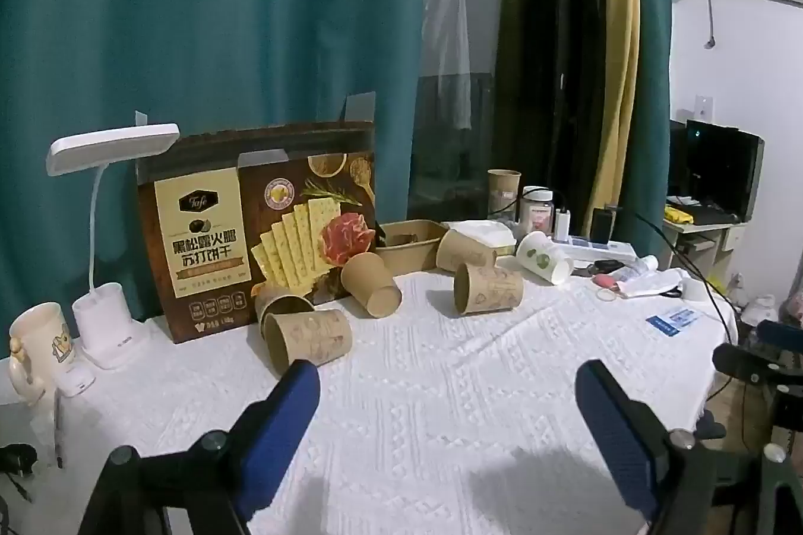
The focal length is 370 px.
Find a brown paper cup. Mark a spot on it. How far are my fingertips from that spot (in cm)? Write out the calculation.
Where the fingertips would meet: at (445, 358), depth ≈ 13.1 cm
Brown paper cup: at (366, 275), depth ≈ 49.6 cm
Forward = object depth - fingertip depth = 49.6 - 13.1 = 36.5 cm
Right of the fingertips ≈ -11.0 cm
Down from the fingertips ≈ -1.7 cm
Straight-line distance = sqrt(forward^2 + right^2 + down^2) = sqrt(36.5^2 + (-11.0)^2 + (-1.7)^2) = 38.2 cm
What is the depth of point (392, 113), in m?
0.576
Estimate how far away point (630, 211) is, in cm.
112.0
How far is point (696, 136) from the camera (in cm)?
151.8
